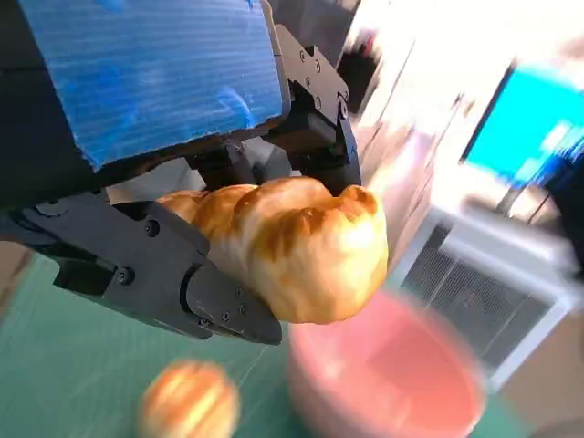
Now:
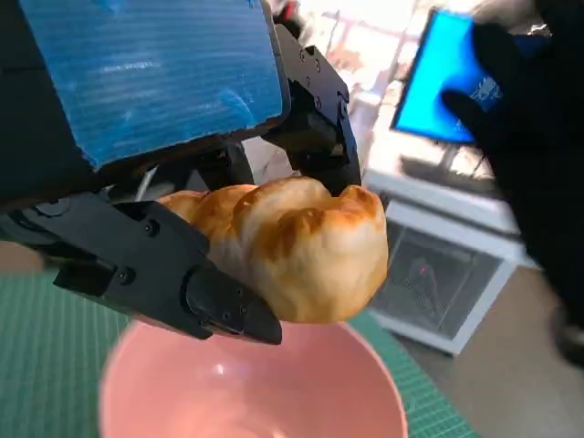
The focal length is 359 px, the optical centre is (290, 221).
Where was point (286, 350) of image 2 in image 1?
[383, 340]
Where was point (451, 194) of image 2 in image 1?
[508, 234]
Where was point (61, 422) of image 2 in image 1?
[225, 364]
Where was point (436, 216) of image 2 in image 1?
[491, 253]
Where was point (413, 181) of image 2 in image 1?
[473, 217]
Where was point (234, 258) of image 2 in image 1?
moved
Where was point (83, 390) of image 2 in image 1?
[233, 346]
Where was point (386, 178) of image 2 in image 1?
[447, 212]
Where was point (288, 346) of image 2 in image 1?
[386, 337]
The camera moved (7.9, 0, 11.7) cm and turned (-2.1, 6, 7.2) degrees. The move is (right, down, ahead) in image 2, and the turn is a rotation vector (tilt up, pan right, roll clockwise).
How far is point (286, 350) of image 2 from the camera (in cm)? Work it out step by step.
Same point in image 1: (383, 340)
Lens distortion: small
With the camera's turn undone = (383, 340) rotated by (2.1, -6, -7.2) degrees = (356, 313)
Disparity in x = 356 - 286 = 70 px
Pixels from centre = 356 - 290 = 66 px
Depth = (focal length × move right - pixels from centre × move ahead) / disparity = (359 × 7.9 - 66 × 11.7) / 70 = (2836.1 - 772.2) / 70 = 2063.9 / 70 = 29.5 cm
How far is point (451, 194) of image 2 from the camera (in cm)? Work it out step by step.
Same point in image 1: (508, 234)
Lens distortion: small
With the camera's turn undone = (508, 234) rotated by (2.1, -6, -7.2) degrees = (459, 197)
Disparity in x = 459 - 451 = 8 px, too small to triangulate
Depth ≈ 95.5 cm
